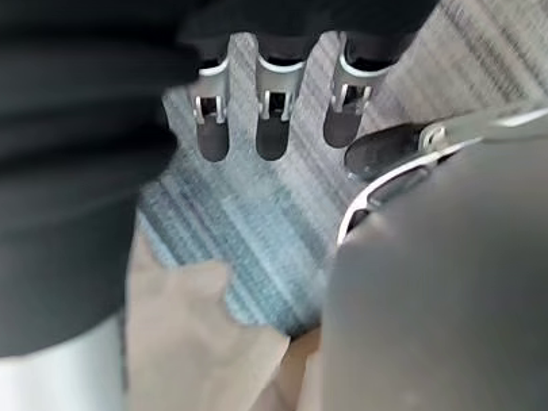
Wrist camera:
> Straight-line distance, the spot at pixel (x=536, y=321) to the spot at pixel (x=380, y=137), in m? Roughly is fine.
0.43 m
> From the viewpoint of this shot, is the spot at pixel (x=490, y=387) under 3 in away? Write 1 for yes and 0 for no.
0
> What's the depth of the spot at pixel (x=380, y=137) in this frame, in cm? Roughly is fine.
54 cm
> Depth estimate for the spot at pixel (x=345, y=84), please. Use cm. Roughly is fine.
15 cm
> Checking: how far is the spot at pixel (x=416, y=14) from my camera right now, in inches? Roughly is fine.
4 in
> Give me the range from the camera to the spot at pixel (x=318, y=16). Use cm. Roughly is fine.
9 cm
